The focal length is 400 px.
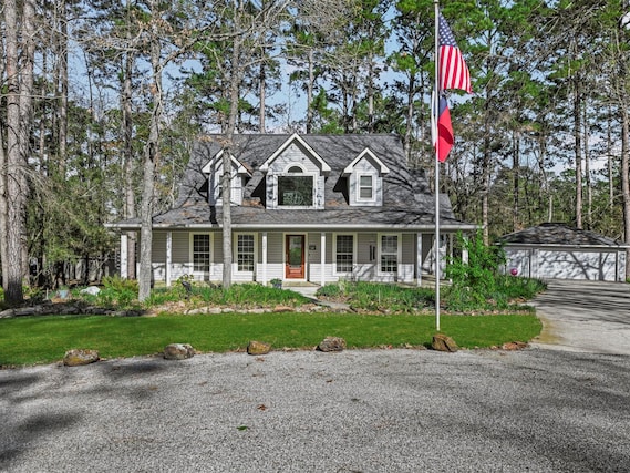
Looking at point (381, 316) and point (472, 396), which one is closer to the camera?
point (472, 396)

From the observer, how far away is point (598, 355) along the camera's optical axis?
6603mm

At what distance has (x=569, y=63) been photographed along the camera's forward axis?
64.4ft

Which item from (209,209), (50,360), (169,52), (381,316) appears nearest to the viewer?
(50,360)

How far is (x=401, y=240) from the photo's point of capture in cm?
1683

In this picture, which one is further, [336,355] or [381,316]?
[381,316]

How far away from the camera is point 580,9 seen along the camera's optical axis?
11.9 m

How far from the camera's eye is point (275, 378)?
5.23 m

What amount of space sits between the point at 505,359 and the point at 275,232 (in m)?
11.4

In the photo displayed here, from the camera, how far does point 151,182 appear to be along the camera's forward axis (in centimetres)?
1138

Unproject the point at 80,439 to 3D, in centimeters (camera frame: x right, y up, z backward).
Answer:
(-208, -180, -351)

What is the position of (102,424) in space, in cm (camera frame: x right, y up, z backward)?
(-204, -181, -380)

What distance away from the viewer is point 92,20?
37.3 feet

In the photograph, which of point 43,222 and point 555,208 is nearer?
point 43,222

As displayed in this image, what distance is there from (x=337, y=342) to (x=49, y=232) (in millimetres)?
11505

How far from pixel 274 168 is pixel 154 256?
6.13 m

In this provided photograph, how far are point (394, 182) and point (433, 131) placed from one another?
10.4 m

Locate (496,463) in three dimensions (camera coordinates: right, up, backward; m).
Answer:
(1.42, -1.78, -3.23)

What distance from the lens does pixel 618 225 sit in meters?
27.2

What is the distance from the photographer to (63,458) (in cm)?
320

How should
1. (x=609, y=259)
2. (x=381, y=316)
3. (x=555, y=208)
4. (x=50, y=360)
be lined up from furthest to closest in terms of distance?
(x=555, y=208), (x=609, y=259), (x=381, y=316), (x=50, y=360)

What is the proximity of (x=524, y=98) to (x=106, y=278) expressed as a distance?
23.7 m

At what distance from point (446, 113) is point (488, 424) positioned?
6.12 meters
